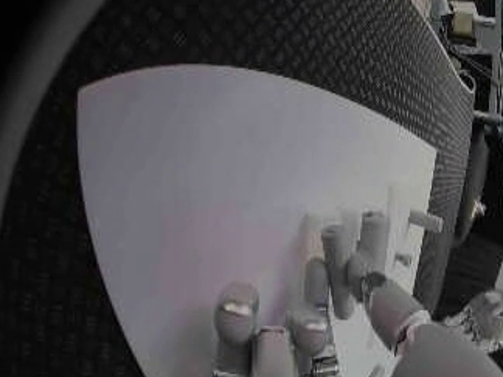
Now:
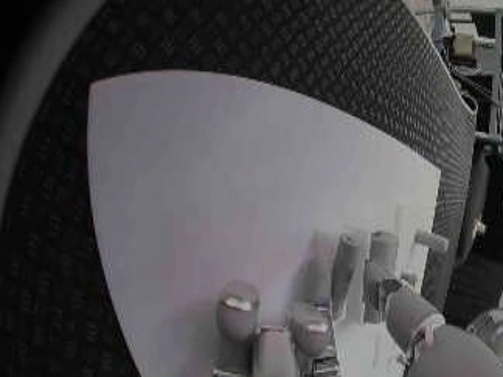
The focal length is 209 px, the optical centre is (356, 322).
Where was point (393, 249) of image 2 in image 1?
[385, 230]
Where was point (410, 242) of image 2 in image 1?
[405, 223]
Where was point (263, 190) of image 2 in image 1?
[252, 178]
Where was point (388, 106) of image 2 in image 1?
[380, 85]
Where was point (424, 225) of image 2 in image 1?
[419, 206]
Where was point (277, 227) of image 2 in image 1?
[267, 214]
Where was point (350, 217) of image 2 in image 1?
[342, 201]
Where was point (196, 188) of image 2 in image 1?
[185, 182]
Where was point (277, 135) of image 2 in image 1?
[265, 123]
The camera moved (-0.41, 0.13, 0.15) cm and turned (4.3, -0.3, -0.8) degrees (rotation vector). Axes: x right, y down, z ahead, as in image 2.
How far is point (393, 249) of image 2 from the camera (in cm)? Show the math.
Match in image 1: (385, 230)
Lens distortion: too large to triangulate
Depth by eye ≈ 15.7 cm
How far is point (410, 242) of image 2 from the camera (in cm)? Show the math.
Match in image 1: (405, 223)
Lens distortion: too large to triangulate
Depth by eye ≈ 25.9 cm
